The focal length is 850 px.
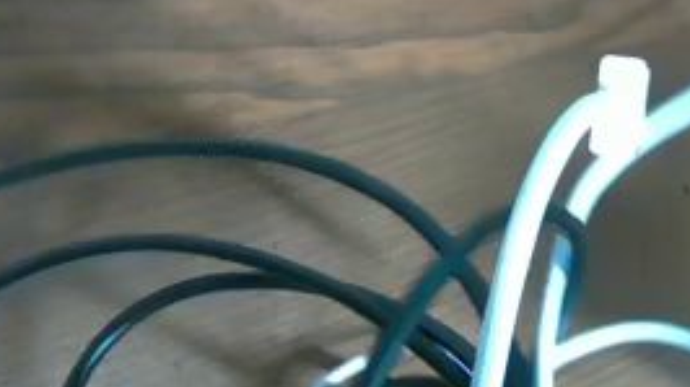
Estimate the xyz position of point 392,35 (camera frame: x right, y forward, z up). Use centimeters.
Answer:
(2.0, 33.8, 6.4)

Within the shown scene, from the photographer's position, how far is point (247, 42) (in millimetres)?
310

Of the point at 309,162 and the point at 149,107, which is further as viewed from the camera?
the point at 309,162

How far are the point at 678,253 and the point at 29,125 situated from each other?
0.916ft

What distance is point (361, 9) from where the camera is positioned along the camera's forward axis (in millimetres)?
334

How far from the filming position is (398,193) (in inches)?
12.72

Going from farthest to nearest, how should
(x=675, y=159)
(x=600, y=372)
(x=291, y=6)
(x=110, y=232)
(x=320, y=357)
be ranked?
(x=675, y=159) → (x=600, y=372) → (x=291, y=6) → (x=320, y=357) → (x=110, y=232)

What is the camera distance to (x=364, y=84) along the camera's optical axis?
32.7 centimetres

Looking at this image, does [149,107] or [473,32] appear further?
[473,32]

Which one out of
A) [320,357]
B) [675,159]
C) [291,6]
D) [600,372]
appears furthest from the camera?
[675,159]

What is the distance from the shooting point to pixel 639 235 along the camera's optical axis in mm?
373

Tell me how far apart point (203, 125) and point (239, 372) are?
0.273 ft

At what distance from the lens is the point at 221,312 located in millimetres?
286

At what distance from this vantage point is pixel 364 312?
0.296 meters

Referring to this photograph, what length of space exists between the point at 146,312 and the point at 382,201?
0.094m

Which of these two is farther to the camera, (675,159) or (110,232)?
(675,159)

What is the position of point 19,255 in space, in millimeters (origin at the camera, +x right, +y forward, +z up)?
(-94, 264, -18)

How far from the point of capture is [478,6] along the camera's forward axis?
36.0 centimetres

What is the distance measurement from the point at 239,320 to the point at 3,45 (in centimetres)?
11.3

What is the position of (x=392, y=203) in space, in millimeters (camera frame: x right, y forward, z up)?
(19, 322, -4)

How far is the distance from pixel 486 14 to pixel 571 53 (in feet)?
0.159

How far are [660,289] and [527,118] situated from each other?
102 millimetres

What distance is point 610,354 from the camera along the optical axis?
0.352m
